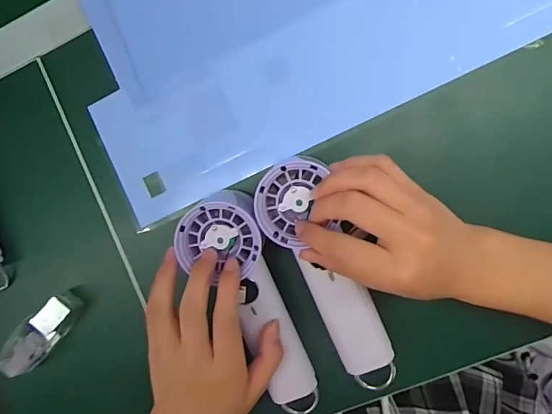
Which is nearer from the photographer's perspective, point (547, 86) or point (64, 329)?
point (64, 329)

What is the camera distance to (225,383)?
0.296m

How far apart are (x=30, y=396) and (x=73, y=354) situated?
0.048 meters

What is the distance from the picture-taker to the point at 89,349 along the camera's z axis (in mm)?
411

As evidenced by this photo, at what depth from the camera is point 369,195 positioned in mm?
260

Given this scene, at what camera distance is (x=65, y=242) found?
449mm

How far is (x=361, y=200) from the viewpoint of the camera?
25.9 cm

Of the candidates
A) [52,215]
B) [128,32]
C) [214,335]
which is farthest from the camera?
[52,215]

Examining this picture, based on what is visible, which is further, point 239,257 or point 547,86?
point 547,86

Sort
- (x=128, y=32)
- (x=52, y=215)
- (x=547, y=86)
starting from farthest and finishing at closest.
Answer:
(x=547, y=86)
(x=52, y=215)
(x=128, y=32)

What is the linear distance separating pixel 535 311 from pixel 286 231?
7.20 inches

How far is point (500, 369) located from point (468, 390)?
0.237 feet

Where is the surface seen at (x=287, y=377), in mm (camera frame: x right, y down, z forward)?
(9, 138, 335)

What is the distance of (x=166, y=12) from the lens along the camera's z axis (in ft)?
1.193

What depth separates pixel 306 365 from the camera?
1.107 ft

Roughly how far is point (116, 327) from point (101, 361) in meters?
0.038

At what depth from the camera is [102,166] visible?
1.216 feet

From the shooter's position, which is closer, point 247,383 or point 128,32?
point 247,383

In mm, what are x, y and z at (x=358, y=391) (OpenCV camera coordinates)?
(72, 161, 360)

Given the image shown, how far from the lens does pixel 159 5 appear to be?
14.30 inches

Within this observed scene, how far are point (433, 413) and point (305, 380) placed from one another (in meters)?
0.167

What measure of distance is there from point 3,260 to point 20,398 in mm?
126

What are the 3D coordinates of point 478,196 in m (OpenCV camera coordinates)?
(0.328, -0.016, 0.665)
